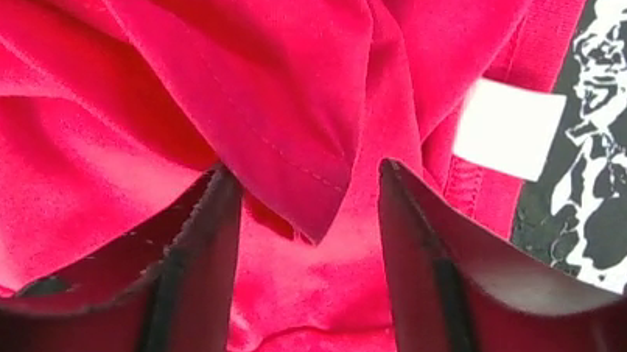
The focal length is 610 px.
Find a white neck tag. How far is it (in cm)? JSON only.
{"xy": [509, 130], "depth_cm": 17.7}
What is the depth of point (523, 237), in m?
0.214
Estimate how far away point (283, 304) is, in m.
0.184
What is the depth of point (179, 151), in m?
0.144
